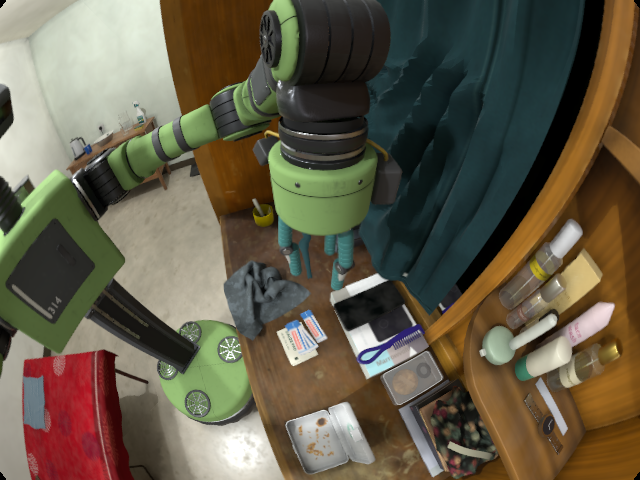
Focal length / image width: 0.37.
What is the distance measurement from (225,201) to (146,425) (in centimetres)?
139.8

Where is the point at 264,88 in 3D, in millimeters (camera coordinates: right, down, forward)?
(-48, -132, 174)

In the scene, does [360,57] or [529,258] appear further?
[529,258]

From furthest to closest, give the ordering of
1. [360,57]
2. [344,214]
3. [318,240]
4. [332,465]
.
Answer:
[318,240], [332,465], [344,214], [360,57]

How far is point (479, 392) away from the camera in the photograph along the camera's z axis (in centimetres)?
20.6

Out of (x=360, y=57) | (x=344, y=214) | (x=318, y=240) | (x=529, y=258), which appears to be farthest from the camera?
(x=318, y=240)

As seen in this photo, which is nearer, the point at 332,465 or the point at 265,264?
the point at 332,465

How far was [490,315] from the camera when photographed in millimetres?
274

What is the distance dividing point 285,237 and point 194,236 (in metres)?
1.85

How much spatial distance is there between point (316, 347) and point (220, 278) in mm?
1209

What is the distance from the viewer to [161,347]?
736mm

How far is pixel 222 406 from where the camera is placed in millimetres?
809

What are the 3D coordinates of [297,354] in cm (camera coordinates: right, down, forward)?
(-5.3, 26.9, 51.3)

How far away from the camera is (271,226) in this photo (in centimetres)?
79.1

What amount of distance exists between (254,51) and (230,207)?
1.762ft

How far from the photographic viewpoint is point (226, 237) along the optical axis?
2.489 ft

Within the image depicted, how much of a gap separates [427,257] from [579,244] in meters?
0.26

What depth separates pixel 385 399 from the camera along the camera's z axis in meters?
0.44

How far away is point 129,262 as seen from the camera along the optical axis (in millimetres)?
1584

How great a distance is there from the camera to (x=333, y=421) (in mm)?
394

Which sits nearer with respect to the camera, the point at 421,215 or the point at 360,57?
the point at 360,57

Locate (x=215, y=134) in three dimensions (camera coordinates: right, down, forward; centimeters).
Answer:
(-16.7, -16.8, 32.9)

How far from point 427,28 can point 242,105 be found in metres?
0.27
